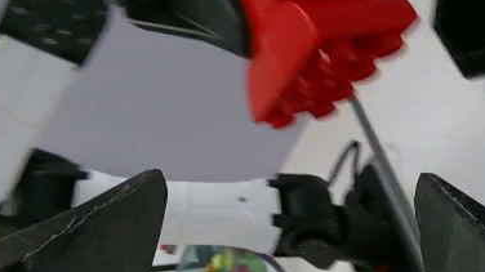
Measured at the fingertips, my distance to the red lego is 5 cm.
